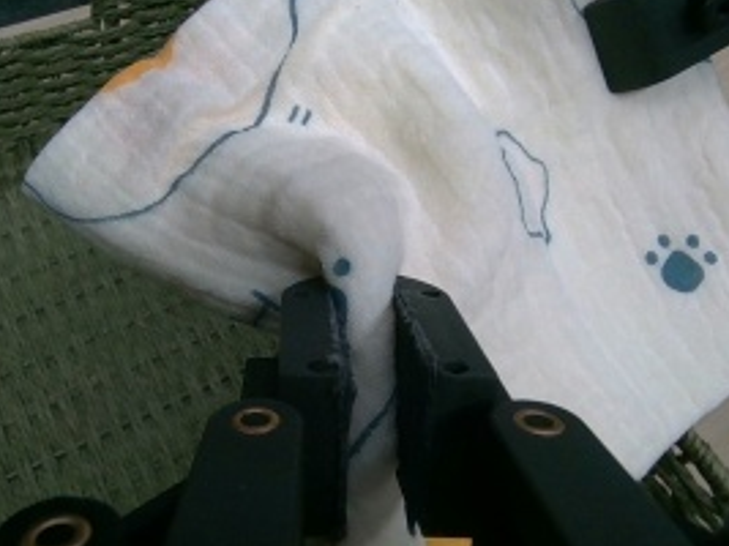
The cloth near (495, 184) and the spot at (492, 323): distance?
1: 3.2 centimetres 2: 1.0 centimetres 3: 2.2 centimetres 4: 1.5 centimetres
1
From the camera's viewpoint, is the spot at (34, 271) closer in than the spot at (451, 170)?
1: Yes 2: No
2
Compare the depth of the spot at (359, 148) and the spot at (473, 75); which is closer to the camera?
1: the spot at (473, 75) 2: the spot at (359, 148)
2
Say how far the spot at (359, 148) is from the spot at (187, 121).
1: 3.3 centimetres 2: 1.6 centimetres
1
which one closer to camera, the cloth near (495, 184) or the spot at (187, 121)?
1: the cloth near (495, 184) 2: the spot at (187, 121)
2
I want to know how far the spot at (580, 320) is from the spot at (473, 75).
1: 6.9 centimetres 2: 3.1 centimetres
1
